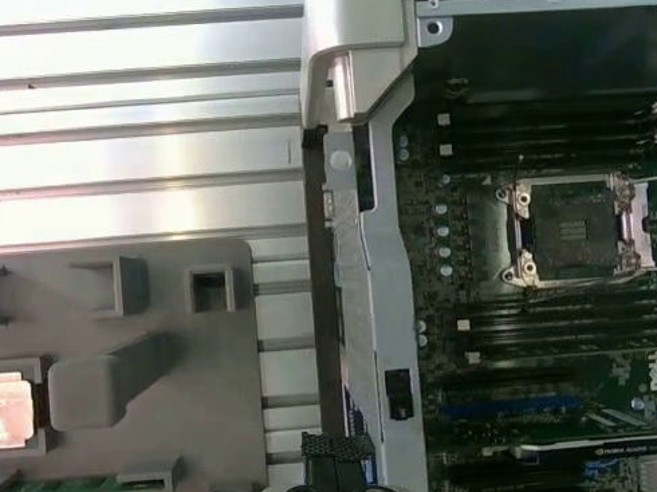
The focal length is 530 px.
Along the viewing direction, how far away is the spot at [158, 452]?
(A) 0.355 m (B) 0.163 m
(A) 0.355 m
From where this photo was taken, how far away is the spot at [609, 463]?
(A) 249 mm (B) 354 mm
(B) 354 mm
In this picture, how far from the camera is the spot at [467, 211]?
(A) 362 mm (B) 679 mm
(A) 362 mm
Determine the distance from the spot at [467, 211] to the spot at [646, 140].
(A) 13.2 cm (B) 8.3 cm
(A) 13.2 cm
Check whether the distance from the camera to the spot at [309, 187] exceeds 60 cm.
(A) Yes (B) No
(B) No
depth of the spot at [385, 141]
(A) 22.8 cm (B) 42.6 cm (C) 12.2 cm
(A) 22.8 cm
